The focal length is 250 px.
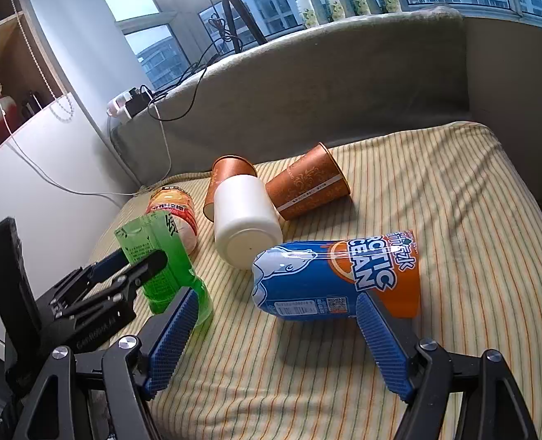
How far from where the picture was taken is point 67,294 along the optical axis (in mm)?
162

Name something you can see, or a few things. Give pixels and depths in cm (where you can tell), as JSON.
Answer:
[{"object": "white cup", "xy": [247, 221], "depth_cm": 23.9}, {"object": "striped cushion", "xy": [459, 253], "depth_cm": 18.1}, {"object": "white cabinet", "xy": [27, 180]}]

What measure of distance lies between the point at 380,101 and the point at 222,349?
16.68 inches

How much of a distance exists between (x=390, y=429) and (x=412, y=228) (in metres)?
0.186

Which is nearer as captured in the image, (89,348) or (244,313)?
(89,348)

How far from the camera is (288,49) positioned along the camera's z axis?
0.348 metres

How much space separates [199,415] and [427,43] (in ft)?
1.808

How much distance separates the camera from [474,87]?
0.283 m

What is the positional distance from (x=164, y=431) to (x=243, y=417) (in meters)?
0.096

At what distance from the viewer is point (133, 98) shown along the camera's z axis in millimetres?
502

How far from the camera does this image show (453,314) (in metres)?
0.150

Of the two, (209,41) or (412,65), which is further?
(209,41)

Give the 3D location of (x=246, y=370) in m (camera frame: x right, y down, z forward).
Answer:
(-0.021, 0.130, 0.191)

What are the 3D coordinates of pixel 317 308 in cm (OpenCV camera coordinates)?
(3.2, 6.1, 16.6)

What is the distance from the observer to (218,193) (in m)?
0.297

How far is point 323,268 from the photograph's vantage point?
16.5 cm

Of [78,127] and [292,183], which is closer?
[292,183]

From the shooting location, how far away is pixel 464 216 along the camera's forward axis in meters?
0.201
